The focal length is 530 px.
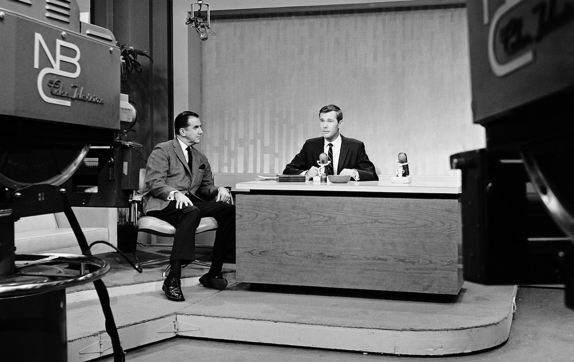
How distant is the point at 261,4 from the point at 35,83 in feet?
14.1

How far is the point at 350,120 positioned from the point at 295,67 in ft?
2.52

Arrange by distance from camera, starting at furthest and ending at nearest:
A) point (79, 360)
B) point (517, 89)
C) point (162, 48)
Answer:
point (162, 48) → point (79, 360) → point (517, 89)

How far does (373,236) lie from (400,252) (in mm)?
175

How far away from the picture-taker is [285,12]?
5293 millimetres

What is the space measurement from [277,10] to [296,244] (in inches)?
114

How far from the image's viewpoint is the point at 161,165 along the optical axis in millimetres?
3641

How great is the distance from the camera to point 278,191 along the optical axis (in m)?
3.32

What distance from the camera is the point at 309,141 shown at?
4395 millimetres

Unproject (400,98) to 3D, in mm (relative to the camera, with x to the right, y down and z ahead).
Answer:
(1078, -785, 5078)

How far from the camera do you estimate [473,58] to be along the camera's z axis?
0.88m

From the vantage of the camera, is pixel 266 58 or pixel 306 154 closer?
pixel 306 154

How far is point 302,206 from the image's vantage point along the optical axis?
3.21 m

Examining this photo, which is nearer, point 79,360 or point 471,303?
point 79,360

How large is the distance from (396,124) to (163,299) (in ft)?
9.59

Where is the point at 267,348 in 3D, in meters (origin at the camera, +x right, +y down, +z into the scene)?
(-0.09, 0.83, 2.66)

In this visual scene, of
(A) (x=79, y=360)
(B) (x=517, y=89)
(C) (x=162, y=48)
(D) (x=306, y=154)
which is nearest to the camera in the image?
(B) (x=517, y=89)

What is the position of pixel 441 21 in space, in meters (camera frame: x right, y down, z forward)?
(1.43, -1.48, 4.96)

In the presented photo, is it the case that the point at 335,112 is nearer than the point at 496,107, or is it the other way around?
the point at 496,107

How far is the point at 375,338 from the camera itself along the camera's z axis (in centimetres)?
253

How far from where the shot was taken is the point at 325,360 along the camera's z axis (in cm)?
248

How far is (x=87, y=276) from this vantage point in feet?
4.14

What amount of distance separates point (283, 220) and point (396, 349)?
3.50 feet
